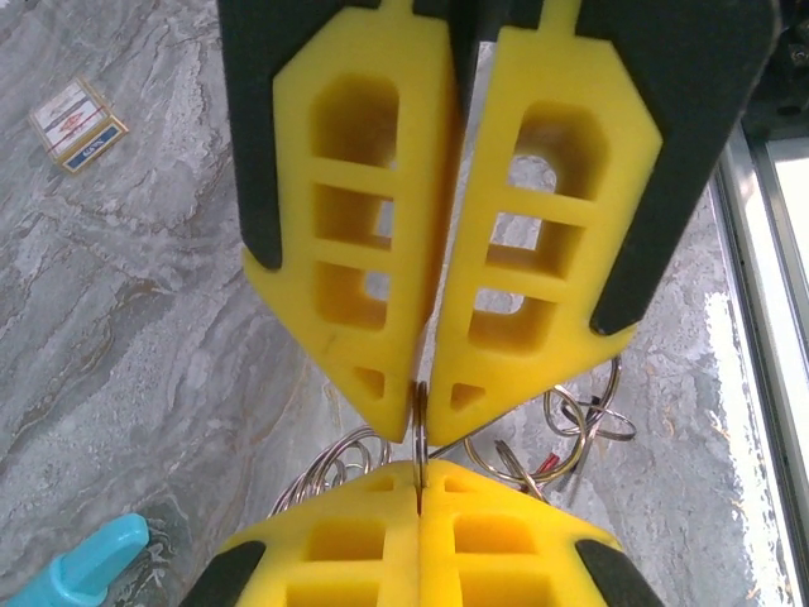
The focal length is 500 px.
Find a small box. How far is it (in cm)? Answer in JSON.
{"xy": [77, 127], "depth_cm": 40.2}
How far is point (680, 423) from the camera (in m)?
0.215
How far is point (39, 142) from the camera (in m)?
0.443
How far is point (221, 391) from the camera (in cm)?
28.4
